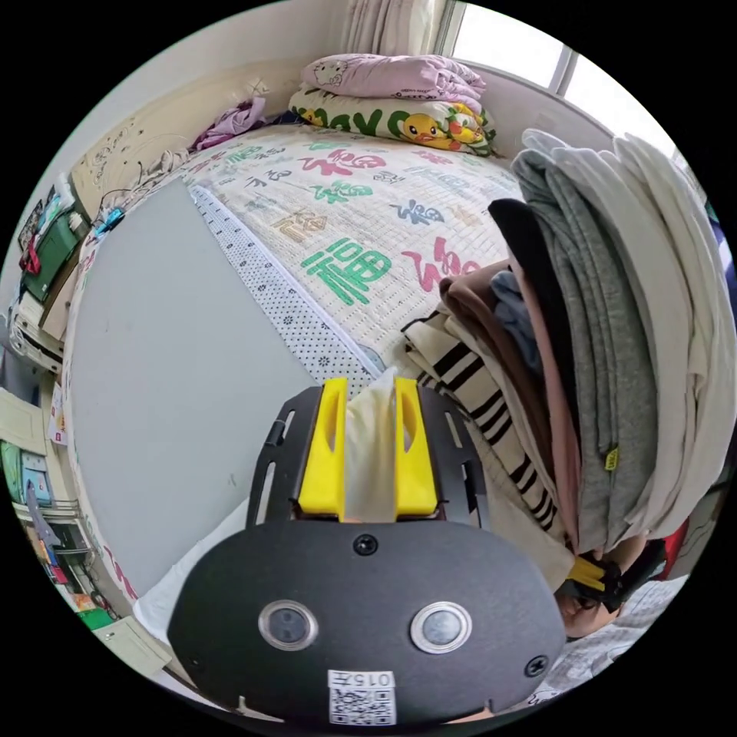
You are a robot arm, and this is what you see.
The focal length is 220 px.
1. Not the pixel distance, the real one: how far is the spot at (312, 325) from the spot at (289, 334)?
~0.026m
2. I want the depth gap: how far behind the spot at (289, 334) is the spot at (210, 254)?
~0.033m
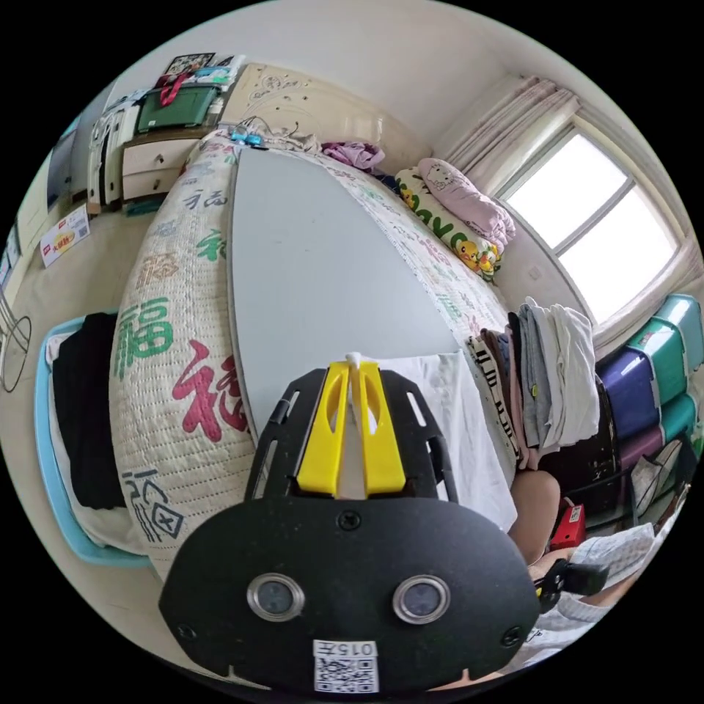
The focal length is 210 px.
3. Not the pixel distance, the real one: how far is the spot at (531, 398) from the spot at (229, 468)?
~0.606m
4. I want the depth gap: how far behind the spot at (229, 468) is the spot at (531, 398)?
~0.244m
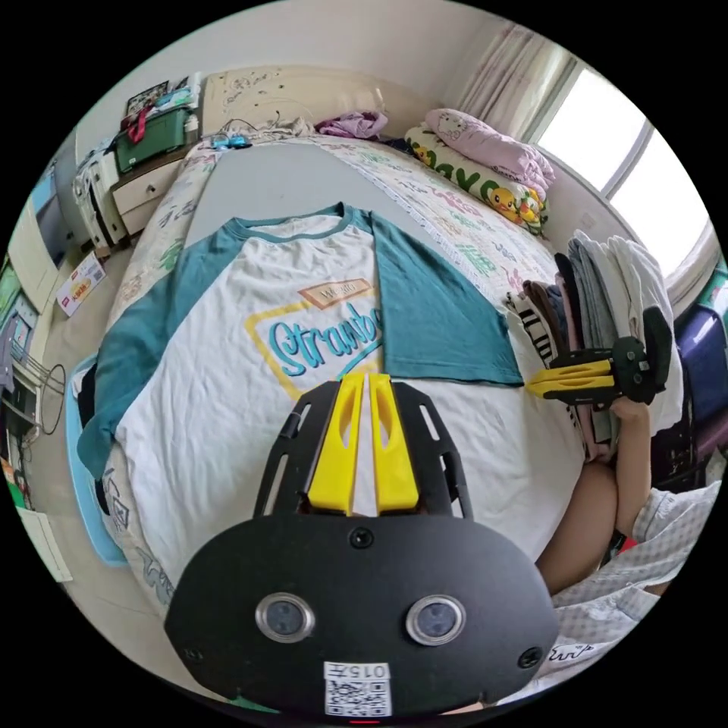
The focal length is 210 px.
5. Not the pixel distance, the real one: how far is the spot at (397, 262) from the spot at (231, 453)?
~0.304m
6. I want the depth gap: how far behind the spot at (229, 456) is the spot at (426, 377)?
~0.070m
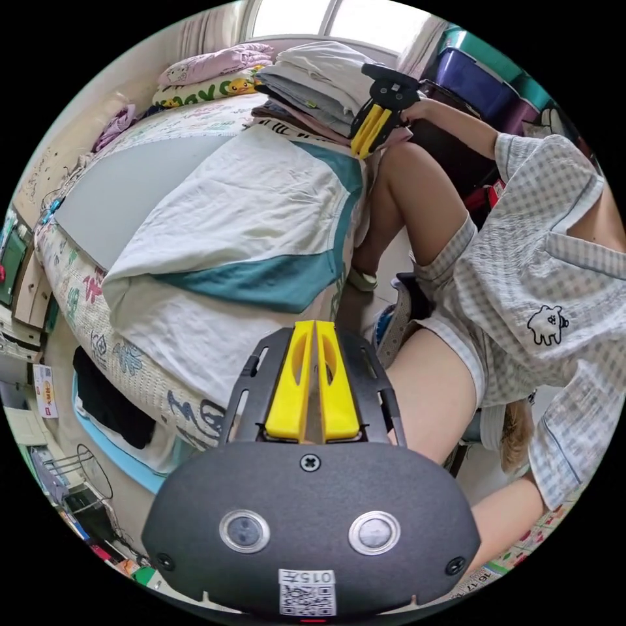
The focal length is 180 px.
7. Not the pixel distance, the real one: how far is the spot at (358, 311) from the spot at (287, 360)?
~0.690m
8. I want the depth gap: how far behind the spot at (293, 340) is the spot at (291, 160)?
~0.180m
